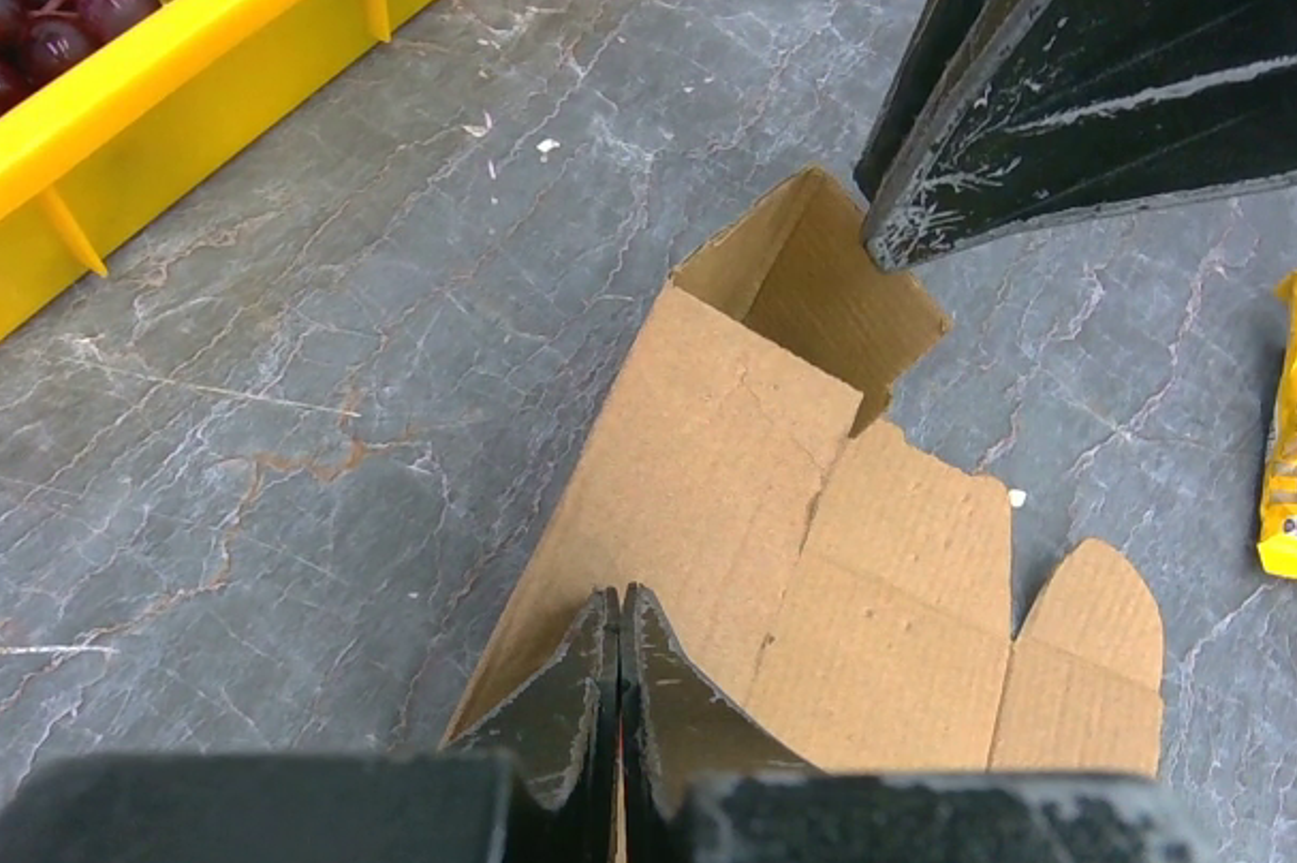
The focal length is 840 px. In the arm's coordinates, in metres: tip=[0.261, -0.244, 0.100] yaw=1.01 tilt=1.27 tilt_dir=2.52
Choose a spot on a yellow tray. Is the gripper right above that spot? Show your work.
Yellow tray: at (71, 171)
Spot straight below the gripper: (570, 699)
Error right in the picture ≈ -0.134 m
Error up in the picture ≈ 0.120 m
Picture right, in the arm's axes = (cos(yaw), sin(yaw)) = (cos(1.01), sin(1.01)) = (0.532, 0.847)
Picture up, in the arm's axes = (-sin(yaw), cos(yaw)) = (-0.847, 0.532)
Move = error right * picture right + error up * picture up = -0.134 * (0.532, 0.847) + 0.120 * (-0.847, 0.532) = (-0.173, -0.050) m
Goal = tip + move = (0.261, -0.244) + (-0.173, -0.050) = (0.088, -0.294) m
Distance to move = sqrt((-0.173)^2 + (-0.050)^2) = 0.180 m
Lined up (within 0.02 m)? 0.180 >= 0.02, so no
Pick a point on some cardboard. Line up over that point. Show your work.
Cardboard: at (821, 560)
Spot straight below the gripper: (570, 699)
Error right in the picture ≈ 0.077 m
Error up in the picture ≈ 0.043 m
Picture right, in the arm's axes = (cos(yaw), sin(yaw)) = (cos(1.01), sin(1.01)) = (0.532, 0.847)
Picture up, in the arm's axes = (-sin(yaw), cos(yaw)) = (-0.847, 0.532)
Move = error right * picture right + error up * picture up = 0.077 * (0.532, 0.847) + 0.043 * (-0.847, 0.532) = (0.005, 0.088) m
Goal = tip + move = (0.261, -0.244) + (0.005, 0.088) = (0.266, -0.156) m
Distance to move = sqrt(0.005^2 + 0.088^2) = 0.088 m
Lined up before the move (within 0.02 m)? 0.088 >= 0.02, so no
